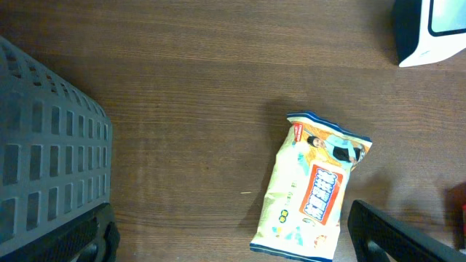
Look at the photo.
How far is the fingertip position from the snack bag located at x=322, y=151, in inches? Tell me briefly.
About 11 in from the snack bag.
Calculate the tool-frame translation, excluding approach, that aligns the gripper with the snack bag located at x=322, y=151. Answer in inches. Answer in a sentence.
Shift 5 in to the right and 4 in down.
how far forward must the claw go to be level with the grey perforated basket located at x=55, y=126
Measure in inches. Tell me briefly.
About 4 in.
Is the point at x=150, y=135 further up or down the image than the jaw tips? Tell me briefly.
The point at x=150, y=135 is further up in the image.
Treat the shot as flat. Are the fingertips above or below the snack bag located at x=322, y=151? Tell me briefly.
The fingertips appear below the snack bag located at x=322, y=151 in the shot.
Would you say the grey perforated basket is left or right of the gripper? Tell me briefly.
Left!
